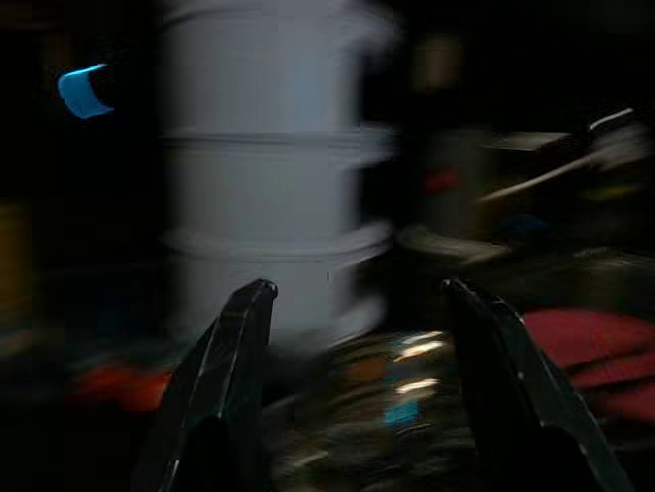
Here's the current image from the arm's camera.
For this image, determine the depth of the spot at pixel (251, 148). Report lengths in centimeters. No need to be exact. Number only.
39
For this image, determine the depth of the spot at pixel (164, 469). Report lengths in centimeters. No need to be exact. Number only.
6
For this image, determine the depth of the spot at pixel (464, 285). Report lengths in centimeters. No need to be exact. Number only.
10
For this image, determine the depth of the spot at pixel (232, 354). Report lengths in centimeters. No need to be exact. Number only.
8
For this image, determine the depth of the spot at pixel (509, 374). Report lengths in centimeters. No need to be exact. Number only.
7
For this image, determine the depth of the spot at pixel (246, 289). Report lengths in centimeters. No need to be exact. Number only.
10
